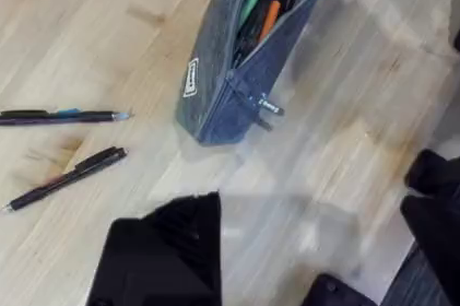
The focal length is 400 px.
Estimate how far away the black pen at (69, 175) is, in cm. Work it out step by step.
Real span ≈ 14.0 cm
Edge pixels: (2, 208), (123, 150)
Span in pixels = sqrt((123 - 2)^2 + (208 - 150)^2) = 134 px
Depth = focal length * real span / span in pixels = 400 * 14.0 / 134 = 41.8 cm
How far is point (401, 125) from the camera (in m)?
0.443
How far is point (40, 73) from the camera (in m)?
0.436
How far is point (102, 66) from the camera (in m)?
0.440
